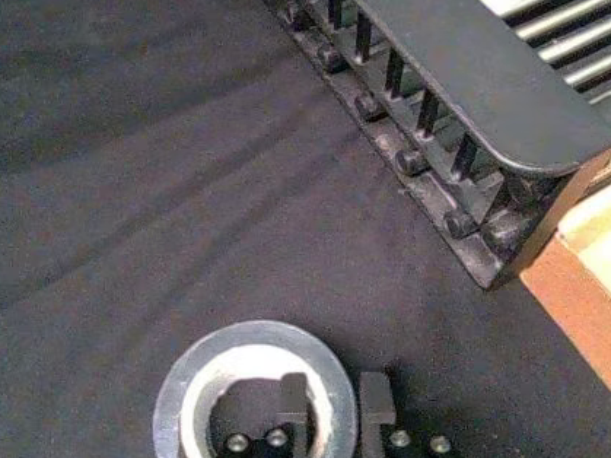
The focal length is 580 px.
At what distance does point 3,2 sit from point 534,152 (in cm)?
28.5

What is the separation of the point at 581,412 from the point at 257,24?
218mm

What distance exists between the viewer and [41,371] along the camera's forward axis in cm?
20.2

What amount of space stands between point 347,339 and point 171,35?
0.173 meters

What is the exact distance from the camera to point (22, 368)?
0.203 m

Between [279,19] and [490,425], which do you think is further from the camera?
[279,19]

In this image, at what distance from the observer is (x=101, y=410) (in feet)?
0.637

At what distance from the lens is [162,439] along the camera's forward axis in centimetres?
17.8

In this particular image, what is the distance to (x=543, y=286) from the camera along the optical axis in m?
0.198

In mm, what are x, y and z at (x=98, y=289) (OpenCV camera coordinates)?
(-77, 23, 216)

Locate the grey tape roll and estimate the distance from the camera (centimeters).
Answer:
(251, 342), 18.8 centimeters

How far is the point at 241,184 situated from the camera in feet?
0.772

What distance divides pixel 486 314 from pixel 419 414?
0.044m

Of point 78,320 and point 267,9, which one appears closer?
point 78,320

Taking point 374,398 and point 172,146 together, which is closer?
point 374,398

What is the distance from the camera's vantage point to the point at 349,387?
18.1cm

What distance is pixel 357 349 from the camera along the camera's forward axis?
0.657 feet

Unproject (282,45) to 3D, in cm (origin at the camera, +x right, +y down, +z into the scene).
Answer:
(-1.1, -8.7, 27.2)
